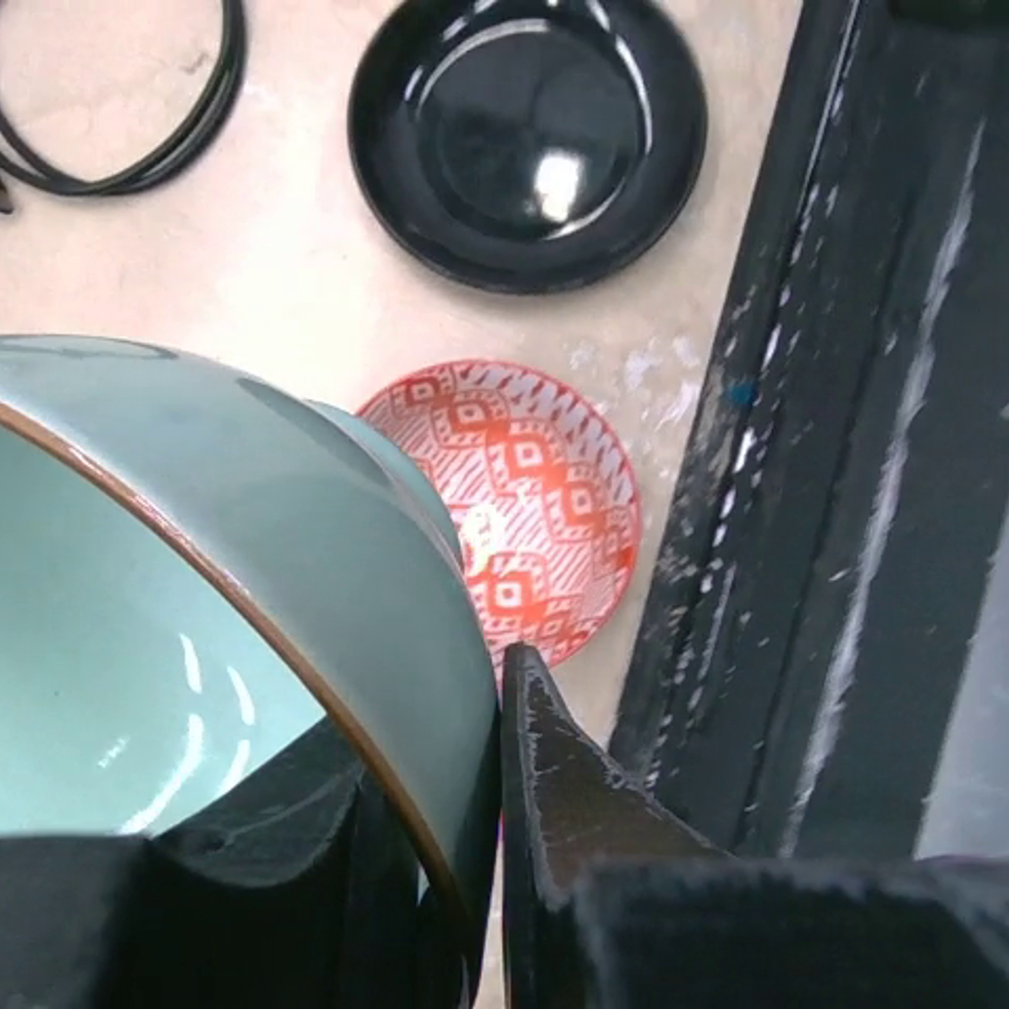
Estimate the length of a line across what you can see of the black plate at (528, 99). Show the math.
Actual span ≈ 14.6 cm
Edge pixels: (352, 147), (703, 147)
Apparent span = 703 - 352 = 351 px
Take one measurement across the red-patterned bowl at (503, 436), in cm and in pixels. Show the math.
Actual span ≈ 10.9 cm
Edge pixels: (452, 361), (600, 623)
Apparent span = √((600 - 452)² + (623 - 361)²) = 301 px
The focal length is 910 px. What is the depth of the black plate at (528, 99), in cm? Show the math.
Depth = focal length · actual span / apparent span = 910 · 14.6 / 351 = 37.9 cm
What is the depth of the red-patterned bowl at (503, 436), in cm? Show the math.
Depth = focal length · actual span / apparent span = 910 · 10.9 / 301 = 33.0 cm
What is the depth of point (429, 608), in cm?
10.6
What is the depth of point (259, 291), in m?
0.391
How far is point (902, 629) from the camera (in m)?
0.364
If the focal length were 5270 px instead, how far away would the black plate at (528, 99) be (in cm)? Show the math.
Depth = focal length · actual span / apparent span = 5270 · 14.6 / 351 = 219.2 cm
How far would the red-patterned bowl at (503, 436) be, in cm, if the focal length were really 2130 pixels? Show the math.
Depth = focal length · actual span / apparent span = 2130 · 10.9 / 301 = 77.1 cm
